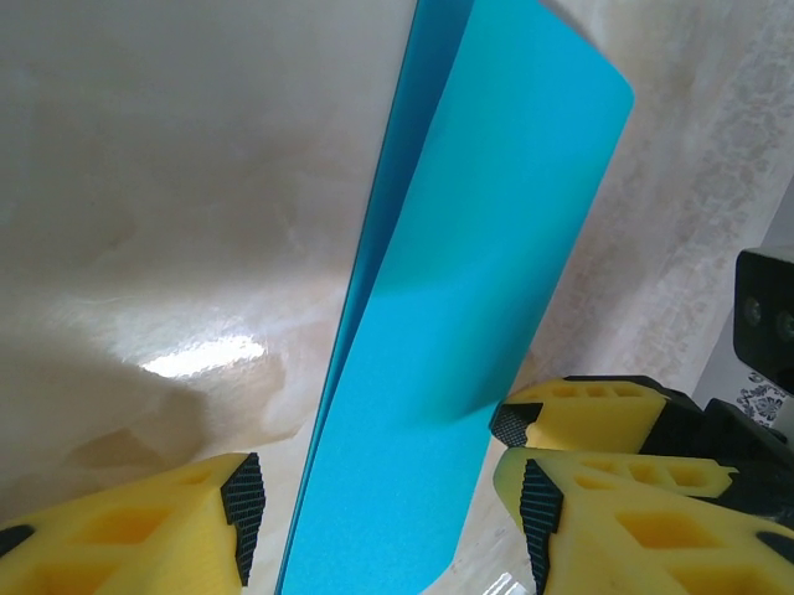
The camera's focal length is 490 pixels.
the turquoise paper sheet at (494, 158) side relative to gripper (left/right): right
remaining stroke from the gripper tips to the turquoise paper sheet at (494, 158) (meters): 0.060
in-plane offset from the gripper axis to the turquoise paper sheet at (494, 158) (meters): right: 0.026 and up: 0.050
